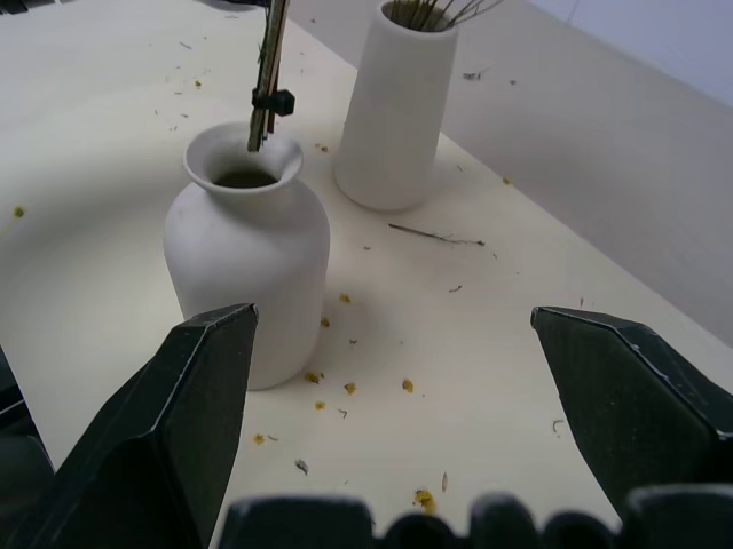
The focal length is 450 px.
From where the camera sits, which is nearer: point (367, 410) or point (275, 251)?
point (275, 251)

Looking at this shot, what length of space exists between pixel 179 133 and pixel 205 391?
1.215 ft

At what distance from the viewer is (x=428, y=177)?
1.181 ft

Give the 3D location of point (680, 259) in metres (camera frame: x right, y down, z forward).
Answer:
(0.275, -0.011, 0.389)

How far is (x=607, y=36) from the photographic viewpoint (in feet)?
2.203

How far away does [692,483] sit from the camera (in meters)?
0.060

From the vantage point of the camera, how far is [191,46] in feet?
1.576

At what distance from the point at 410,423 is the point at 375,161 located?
0.183 m

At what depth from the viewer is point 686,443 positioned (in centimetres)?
6.1

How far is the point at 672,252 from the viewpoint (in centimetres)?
39.3

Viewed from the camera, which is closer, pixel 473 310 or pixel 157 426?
pixel 157 426

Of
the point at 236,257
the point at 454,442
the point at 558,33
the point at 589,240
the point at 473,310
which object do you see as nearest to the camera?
the point at 236,257

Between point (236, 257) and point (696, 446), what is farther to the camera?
point (236, 257)

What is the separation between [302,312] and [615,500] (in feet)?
0.524

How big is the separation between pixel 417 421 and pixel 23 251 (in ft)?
0.900

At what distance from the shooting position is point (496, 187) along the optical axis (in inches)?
16.22

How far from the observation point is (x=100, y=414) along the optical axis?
0.061m

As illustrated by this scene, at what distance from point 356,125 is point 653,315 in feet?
0.869

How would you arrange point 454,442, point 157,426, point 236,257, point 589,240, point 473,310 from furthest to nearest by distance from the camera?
1. point 589,240
2. point 473,310
3. point 454,442
4. point 236,257
5. point 157,426

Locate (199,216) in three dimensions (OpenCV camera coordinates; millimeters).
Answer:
(-65, -22, 180)

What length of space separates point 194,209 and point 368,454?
157 millimetres

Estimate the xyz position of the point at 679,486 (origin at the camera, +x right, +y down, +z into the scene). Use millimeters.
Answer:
(44, 30, 62)

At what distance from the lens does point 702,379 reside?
0.065 metres
